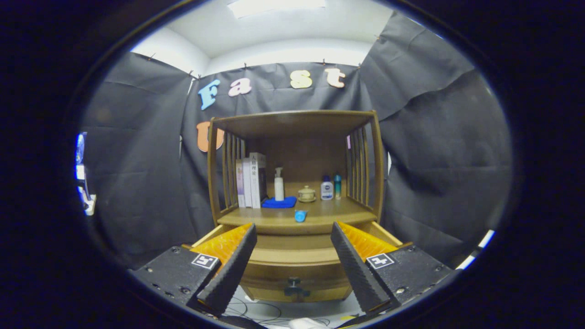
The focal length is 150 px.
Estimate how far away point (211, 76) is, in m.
1.03
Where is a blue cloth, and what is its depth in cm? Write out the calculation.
Location: (271, 204)
Endpoints: (261, 204), (296, 201)
Size in the image = sqrt((296 - 261)^2 + (204 - 201)^2) = 35 px
Real size ≈ 15.2 cm
Distance from the camera = focal length * real size / size in the image = 150 * 15.2 / 35 = 65.1 cm
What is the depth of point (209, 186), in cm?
40.2
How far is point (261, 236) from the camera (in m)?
0.51
